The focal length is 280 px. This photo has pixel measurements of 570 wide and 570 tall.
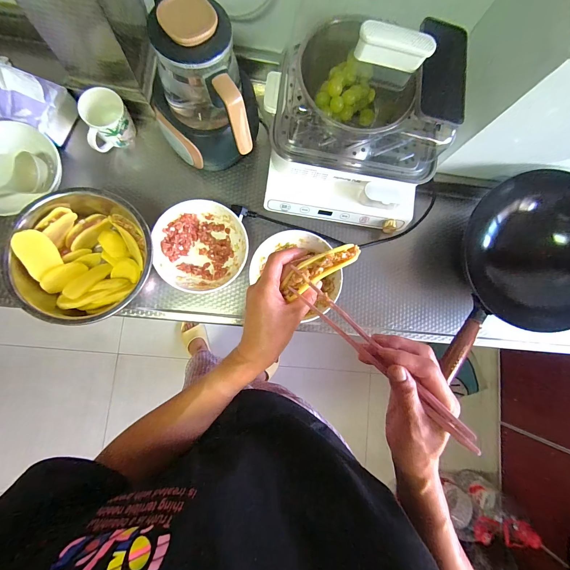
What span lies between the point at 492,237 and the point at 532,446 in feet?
4.50

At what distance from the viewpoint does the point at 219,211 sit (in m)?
0.57

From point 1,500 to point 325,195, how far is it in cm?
59.1

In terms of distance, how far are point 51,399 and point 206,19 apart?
1.50m

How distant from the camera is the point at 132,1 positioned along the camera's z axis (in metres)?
0.50

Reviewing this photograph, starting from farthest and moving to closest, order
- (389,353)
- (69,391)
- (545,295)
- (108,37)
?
(69,391) > (545,295) > (108,37) > (389,353)

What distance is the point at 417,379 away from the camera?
0.27 m

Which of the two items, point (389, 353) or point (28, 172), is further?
point (28, 172)

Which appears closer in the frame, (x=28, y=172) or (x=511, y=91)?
(x=511, y=91)

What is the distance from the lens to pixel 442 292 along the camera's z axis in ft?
2.12

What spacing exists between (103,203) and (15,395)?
1.21m

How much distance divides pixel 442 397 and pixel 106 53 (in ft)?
2.58

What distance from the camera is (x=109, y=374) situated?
1.25 meters

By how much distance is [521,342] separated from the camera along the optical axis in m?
1.32

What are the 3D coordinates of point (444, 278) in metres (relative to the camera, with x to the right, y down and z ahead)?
(0.369, -0.015, 0.657)

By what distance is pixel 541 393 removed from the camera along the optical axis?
1.47m

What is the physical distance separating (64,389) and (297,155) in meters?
1.40

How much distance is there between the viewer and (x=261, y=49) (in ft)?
1.95

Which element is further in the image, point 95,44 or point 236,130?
point 95,44

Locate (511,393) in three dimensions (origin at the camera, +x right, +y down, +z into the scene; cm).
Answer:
(132.6, 63.8, 166.7)

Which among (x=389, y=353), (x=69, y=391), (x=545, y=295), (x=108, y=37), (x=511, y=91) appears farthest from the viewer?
(x=69, y=391)

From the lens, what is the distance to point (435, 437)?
269mm

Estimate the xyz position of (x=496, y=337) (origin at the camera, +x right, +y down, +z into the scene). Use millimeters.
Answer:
(1072, 267, 1443)
